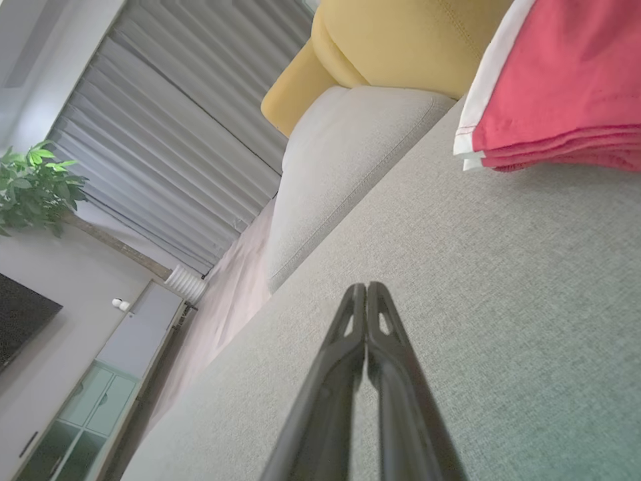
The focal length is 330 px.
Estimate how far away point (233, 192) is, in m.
3.81
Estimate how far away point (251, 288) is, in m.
2.18
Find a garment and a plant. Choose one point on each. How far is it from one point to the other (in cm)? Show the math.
Garment: pixel (630, 87), depth ≈ 13.8 cm
Plant: pixel (28, 187), depth ≈ 271.3 cm
Offset in the image plane ≈ 306.9 cm
Depth offset = 271.3 - 13.8 = 257.5 cm
Distance = sqrt(offset in the image plane^2 + depth offset^2) = sqrt(306.9^2 + 257.5^2) = 400.6 cm
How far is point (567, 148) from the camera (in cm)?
16.2
